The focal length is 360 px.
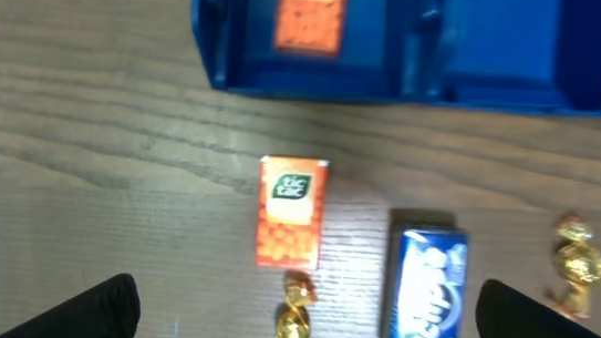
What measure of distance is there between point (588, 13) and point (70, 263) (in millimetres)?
327

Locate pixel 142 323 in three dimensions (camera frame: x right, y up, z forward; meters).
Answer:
(-0.098, -0.095, 0.220)

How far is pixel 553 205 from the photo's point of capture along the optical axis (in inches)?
8.63

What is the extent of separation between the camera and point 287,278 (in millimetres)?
220

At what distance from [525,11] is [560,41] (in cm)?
2.7

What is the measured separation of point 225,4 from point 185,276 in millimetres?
156

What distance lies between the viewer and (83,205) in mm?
217

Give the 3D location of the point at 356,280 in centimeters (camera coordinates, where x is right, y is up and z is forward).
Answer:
(3.5, -6.8, 22.0)

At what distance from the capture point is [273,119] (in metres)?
0.215

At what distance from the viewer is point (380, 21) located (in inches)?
8.28

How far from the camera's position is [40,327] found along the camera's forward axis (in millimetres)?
70

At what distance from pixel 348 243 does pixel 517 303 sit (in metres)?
0.142

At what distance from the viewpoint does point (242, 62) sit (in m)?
0.200

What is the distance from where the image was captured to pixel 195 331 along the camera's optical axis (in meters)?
0.221

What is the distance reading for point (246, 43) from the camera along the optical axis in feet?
0.672

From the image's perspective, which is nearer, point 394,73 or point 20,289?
point 394,73

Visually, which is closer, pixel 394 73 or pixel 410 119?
pixel 394 73

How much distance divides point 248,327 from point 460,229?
144 millimetres

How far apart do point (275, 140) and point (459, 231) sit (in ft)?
0.412

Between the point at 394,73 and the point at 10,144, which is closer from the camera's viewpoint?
the point at 394,73

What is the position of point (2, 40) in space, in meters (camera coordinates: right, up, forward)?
(-0.178, 0.077, 0.212)
